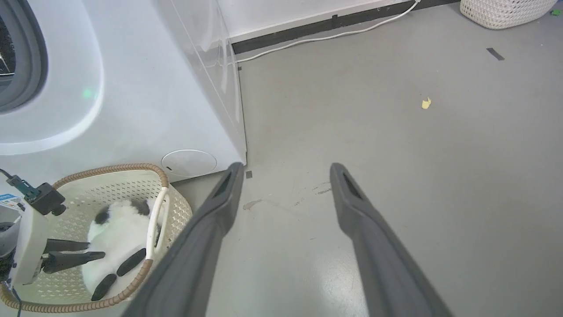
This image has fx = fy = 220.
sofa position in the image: not found
pixel (368, 29) ↔ pixel (508, 117) distance (cm): 52
camera range to the plush (cm): 39
